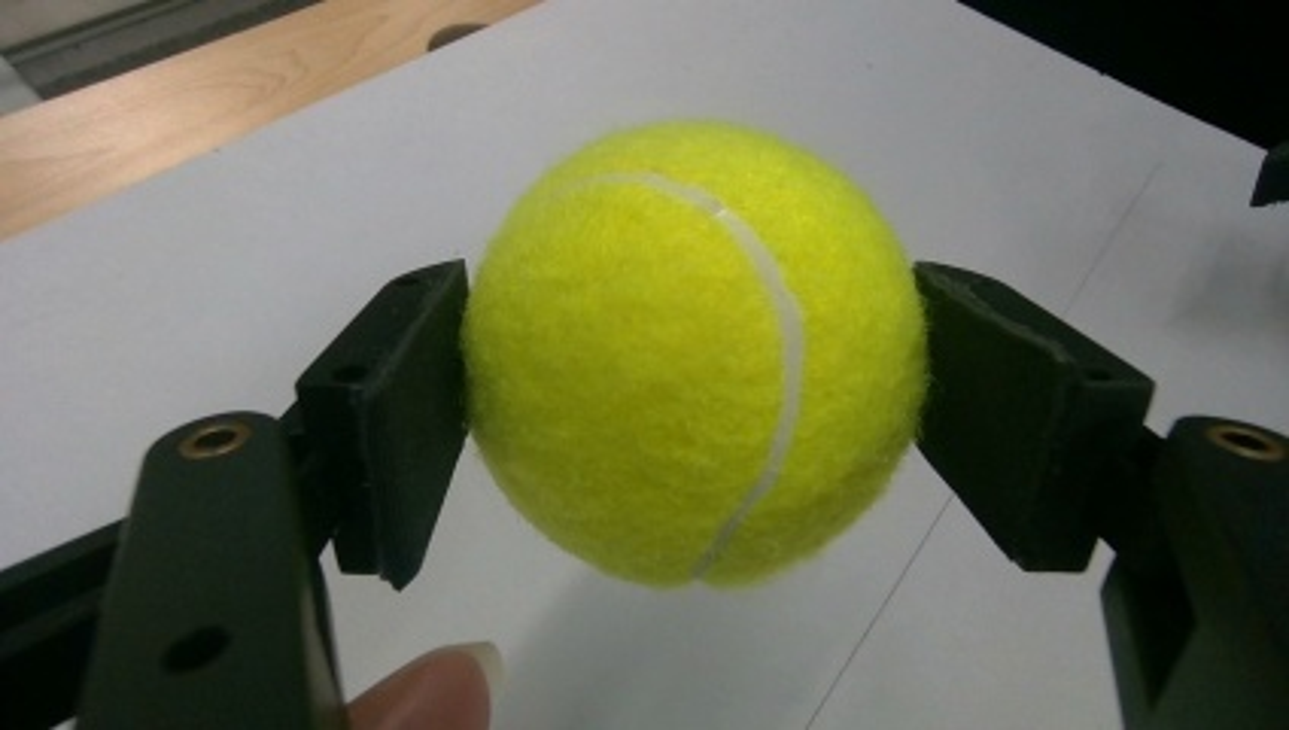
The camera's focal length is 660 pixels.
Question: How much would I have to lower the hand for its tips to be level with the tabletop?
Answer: I'd estimate 0.107 m.

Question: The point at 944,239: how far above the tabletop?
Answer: It's 0.000 m up.

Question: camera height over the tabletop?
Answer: It's 0.193 m up.

